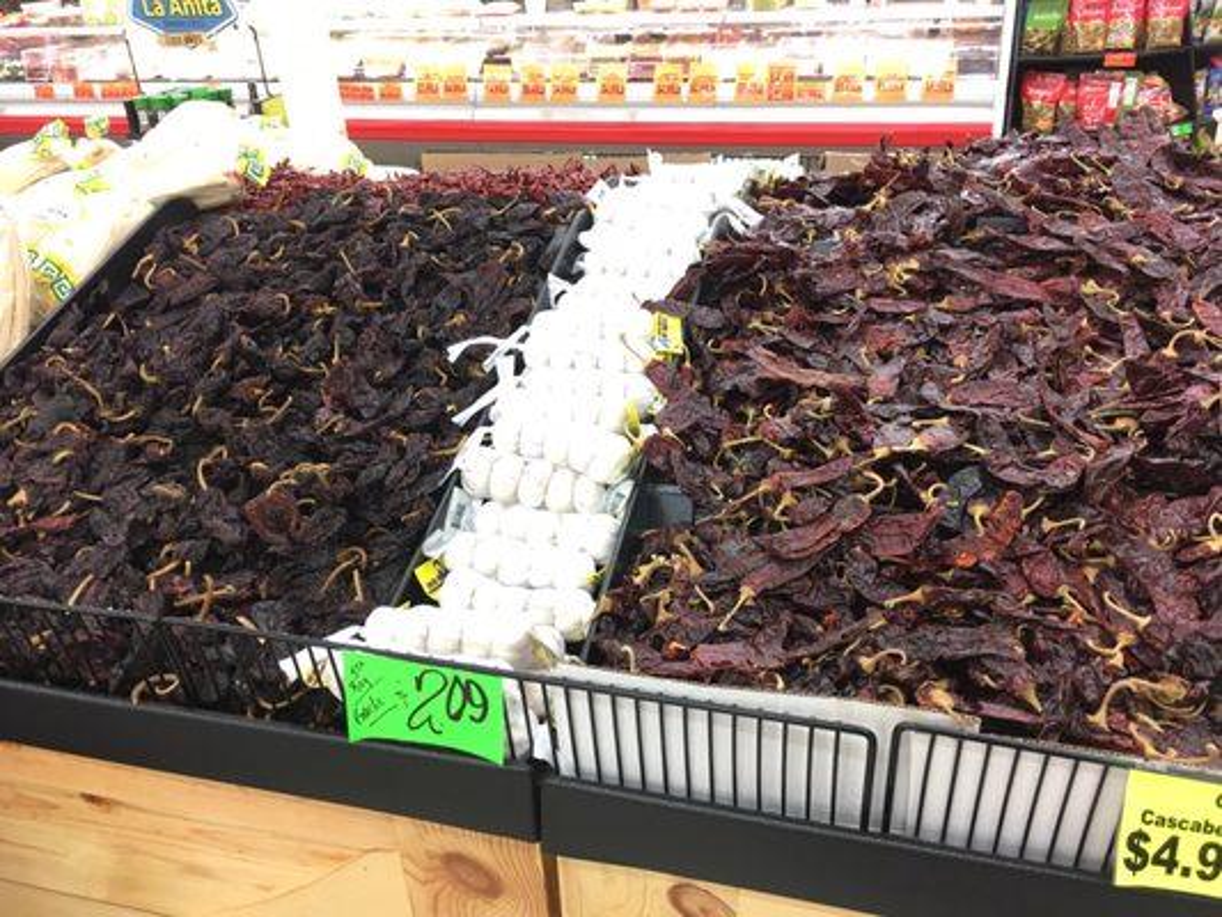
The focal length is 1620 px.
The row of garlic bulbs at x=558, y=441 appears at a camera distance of 165.8 cm.
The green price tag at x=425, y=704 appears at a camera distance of 144.0 cm.
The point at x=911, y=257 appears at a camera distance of 184.7 cm.
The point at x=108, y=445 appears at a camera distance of 178.8 cm.
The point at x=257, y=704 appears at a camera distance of 152.1 cm.
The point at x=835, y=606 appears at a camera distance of 148.5 cm.
